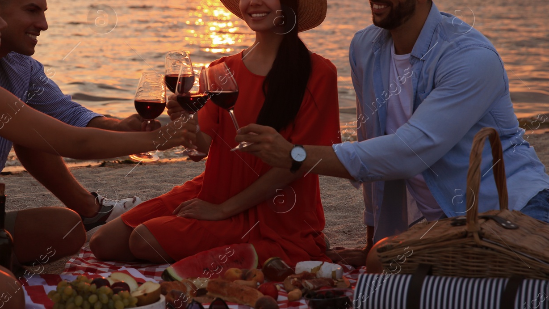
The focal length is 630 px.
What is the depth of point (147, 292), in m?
3.43
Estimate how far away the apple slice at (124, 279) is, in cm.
366.4
